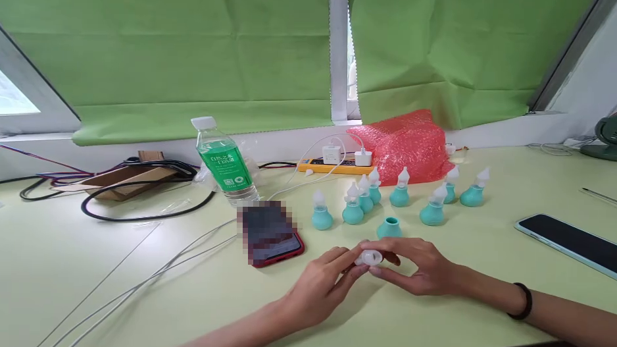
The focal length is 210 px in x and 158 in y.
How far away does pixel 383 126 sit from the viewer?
1.848 ft

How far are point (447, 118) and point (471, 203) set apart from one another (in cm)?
36.9

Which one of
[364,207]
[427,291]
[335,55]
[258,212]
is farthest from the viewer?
[335,55]

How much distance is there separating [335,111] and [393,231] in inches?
20.44

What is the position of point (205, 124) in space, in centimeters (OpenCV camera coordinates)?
(-16.1, -10.0, 36.2)

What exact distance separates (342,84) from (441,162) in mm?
397

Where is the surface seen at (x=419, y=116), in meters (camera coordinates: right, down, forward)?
(0.309, -0.208, 0.560)

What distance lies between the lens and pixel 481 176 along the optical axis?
1.119 ft

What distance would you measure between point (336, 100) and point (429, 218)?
511 mm

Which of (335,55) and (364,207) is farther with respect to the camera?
(335,55)

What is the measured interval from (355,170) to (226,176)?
30.9 centimetres

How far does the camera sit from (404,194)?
381 mm

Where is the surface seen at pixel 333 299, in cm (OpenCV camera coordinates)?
(2.4, 16.2, 19.2)

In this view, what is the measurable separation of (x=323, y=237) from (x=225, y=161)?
0.772ft

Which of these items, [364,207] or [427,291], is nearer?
[427,291]

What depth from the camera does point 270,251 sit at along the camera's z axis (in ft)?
1.015

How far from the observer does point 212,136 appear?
1.246 feet

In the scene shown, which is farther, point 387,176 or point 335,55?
point 335,55

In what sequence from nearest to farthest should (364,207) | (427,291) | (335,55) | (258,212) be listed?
(427,291)
(364,207)
(258,212)
(335,55)

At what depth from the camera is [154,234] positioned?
1.300 feet

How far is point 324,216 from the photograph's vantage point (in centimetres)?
35.2

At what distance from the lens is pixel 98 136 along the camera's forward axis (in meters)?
0.654

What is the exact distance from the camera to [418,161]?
470 mm
